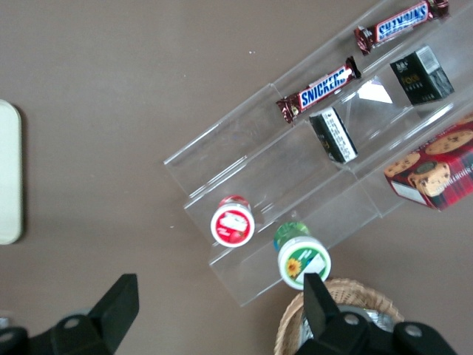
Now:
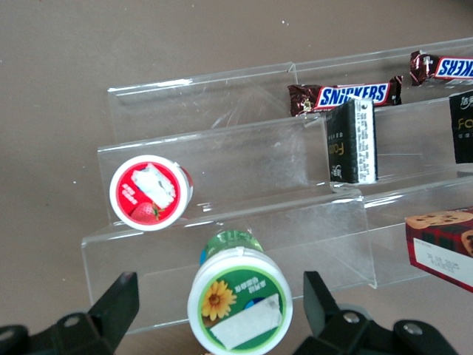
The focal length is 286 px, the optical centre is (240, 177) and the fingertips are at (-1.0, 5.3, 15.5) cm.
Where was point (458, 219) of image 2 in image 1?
[410, 163]
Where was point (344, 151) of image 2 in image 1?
[329, 146]
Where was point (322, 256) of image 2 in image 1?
[342, 213]
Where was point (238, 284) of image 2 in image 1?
[299, 256]
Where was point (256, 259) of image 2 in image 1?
[302, 242]
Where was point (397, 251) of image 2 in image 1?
[387, 189]
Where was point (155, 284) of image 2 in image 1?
[256, 268]
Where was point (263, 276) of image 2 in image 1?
[308, 248]
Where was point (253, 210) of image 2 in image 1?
[291, 207]
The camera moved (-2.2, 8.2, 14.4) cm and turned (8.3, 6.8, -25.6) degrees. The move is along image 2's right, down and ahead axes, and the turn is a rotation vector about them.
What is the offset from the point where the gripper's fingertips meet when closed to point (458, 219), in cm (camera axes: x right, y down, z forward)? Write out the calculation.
Same point in image 1: (410, 163)
Lens distortion: small
Without the rotation = (410, 163) rotated by (-8.3, -6.8, 25.6) degrees = (352, 268)
Disparity in x = 352 - 458 = -106 px
Pixels from centre = 352 - 240 = 112 px
Depth = (focal length * move right - pixels from centre * move ahead) / disparity = (286 * (-2.2) - 112 * 14.4) / (-106) = (-629.2 - 1612.8) / (-106) = -2242 / (-106) = 21.2 cm
Right of the camera: about 16.5 cm
Down from the camera: about 3.1 cm
Offset = (right, down, depth) - fingertips = (16.5, 3.1, 21.2) - (-1.0, 5.3, 15.5) = (17.5, -2.2, 5.7) cm
Would the fingertips close on that exact spot? no
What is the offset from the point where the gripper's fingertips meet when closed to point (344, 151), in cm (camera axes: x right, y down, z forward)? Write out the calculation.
Same point in image 1: (329, 146)
Lens distortion: small
Without the rotation = (329, 146) rotated by (-8.3, -6.8, 25.6) degrees = (290, 220)
Disparity in y = 220 - 151 = 69 px
Pixels from centre = 220 - 177 = 43 px
Depth = (focal length * move down - pixels from centre * move ahead) / disparity = (286 * 8.2 - 43 * 14.4) / 69 = (2345.2 - 619.2) / 69 = 1726 / 69 = 25.0 cm
Right of the camera = (x - centre x) * depth / focal length = (344 - 240) * 25.0 / 286 = 9.1 cm
Down from the camera = (y - centre y) * depth / focal length = (151 - 177) * 25.0 / 286 = -2.3 cm
Offset = (right, down, depth) - fingertips = (9.1, -2.3, 25.0) - (-1.0, 5.3, 15.5) = (10.1, -7.6, 9.5) cm
Would the fingertips close on that exact spot? no
